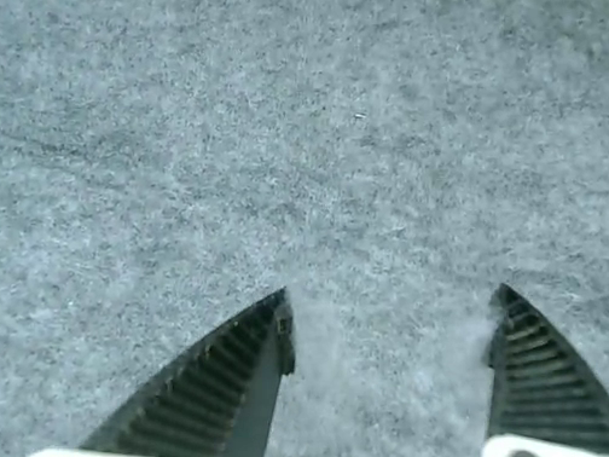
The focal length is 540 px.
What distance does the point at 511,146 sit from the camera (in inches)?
7.37

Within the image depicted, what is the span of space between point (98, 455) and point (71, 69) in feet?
0.508

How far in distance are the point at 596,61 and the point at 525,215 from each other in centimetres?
6.8

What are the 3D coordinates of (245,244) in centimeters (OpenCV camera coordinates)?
(-1.9, 0.5, 17.5)

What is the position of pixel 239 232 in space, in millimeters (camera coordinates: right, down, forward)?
(-21, 1, 176)

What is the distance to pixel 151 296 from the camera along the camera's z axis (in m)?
0.169

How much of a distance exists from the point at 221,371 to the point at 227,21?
0.142m

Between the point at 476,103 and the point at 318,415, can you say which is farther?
the point at 476,103

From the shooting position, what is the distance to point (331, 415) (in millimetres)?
160

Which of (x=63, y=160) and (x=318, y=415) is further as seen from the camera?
(x=63, y=160)

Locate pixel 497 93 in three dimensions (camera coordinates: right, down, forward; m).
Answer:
(0.068, -0.048, 0.193)

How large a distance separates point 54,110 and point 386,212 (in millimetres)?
118

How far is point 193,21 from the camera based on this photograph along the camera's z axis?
20.0 centimetres

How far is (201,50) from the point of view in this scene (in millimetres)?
196

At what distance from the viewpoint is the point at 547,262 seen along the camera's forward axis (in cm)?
17.6

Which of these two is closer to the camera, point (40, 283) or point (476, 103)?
point (40, 283)

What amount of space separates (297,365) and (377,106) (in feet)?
0.302

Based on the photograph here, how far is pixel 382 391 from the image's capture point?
0.533ft

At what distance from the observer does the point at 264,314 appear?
122mm

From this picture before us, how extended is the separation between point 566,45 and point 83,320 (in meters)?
0.191

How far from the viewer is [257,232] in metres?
0.176
